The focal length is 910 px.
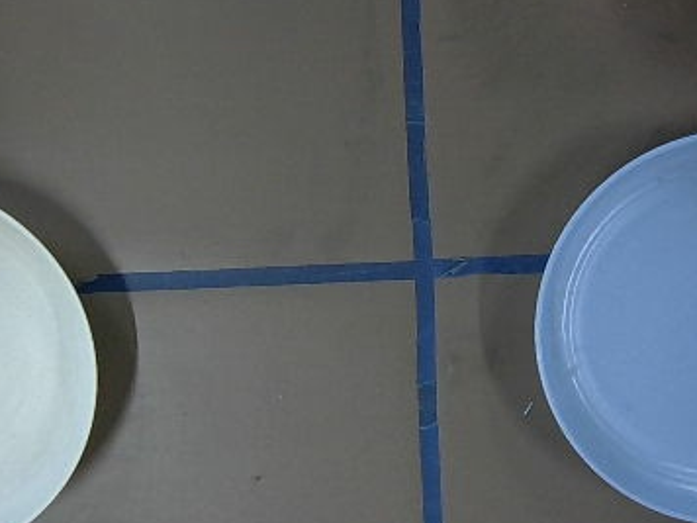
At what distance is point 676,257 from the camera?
1.558ft

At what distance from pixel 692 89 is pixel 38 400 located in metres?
0.384

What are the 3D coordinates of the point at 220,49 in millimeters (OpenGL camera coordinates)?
(-68, 112, -481)

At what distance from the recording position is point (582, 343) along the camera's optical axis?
0.479 meters

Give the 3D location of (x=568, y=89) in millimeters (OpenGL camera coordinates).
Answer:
(115, 90, -475)

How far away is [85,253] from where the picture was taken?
1.617ft

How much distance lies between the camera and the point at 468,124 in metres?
0.479

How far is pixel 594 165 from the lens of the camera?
0.477m

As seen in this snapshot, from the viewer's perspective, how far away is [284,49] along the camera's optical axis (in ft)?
1.573

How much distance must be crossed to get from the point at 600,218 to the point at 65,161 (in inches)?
11.17

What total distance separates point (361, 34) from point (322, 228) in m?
0.104

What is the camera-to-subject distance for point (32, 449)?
0.495 m

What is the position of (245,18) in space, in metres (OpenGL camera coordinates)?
(-0.054, 0.128, -0.479)

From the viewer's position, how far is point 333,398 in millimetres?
494

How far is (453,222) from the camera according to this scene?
483 millimetres

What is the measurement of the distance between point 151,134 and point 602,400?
0.277 meters

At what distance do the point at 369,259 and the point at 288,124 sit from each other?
8.4cm

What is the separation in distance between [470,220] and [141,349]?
0.191 metres
